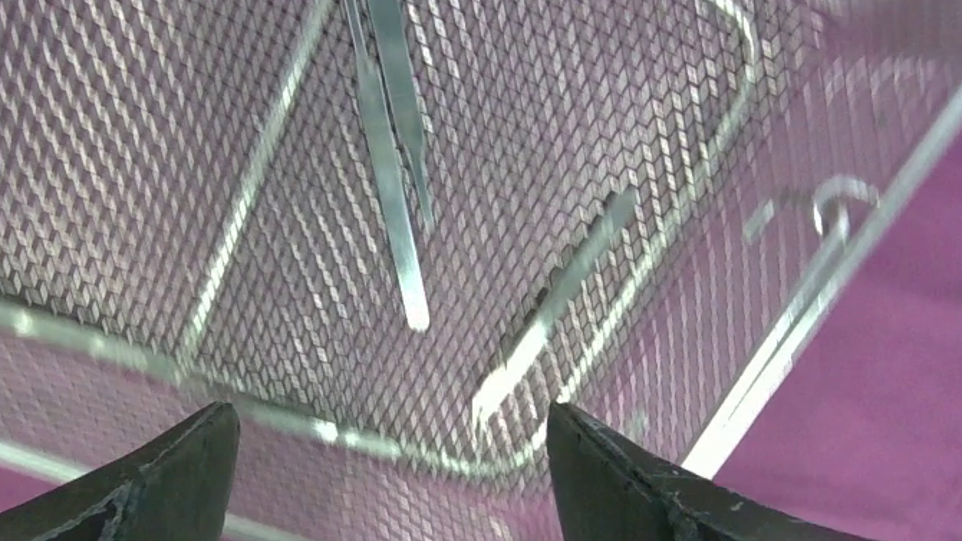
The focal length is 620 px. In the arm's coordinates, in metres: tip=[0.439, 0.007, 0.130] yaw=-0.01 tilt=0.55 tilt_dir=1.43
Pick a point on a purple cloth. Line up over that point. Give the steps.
Purple cloth: at (860, 455)
Going straight down, the gripper lands at: (370, 291)
Error right in the picture: about 0.235 m
Error up in the picture: about -0.088 m
Picture right, in the arm's axes = (cos(yaw), sin(yaw)) = (cos(-0.01), sin(-0.01)) = (1.000, -0.010)
Picture up, in the arm's axes = (-sin(yaw), cos(yaw)) = (0.010, 1.000)
Move = error right * picture right + error up * picture up = 0.235 * (1.000, -0.010) + (-0.088) * (0.010, 1.000) = (0.234, -0.090) m
New position = tip + move = (0.439, 0.007) + (0.234, -0.090) = (0.673, -0.083) m
Distance to move = sqrt(0.234^2 + (-0.090)^2) = 0.251 m
Lined up before the move (within 0.02 m)? 0.251 >= 0.02, so no
